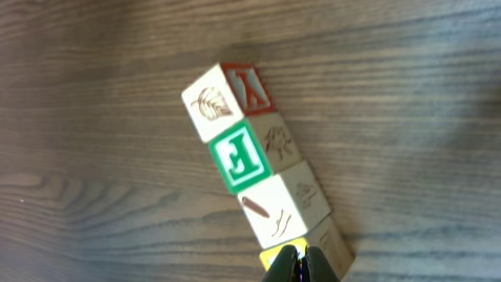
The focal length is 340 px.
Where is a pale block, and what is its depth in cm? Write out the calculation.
Position in the image: (284, 202)
Edge pixels: (250, 223), (320, 189)
Span in pixels = √((320 − 250)² + (223 − 189)²) = 78 px
True span ≈ 3.9 cm
Depth = focal length × true span / span in pixels = 340 × 3.9 / 78 = 17.0 cm
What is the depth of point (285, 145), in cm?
17.4
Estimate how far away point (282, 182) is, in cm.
15.5
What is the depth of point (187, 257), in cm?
24.2
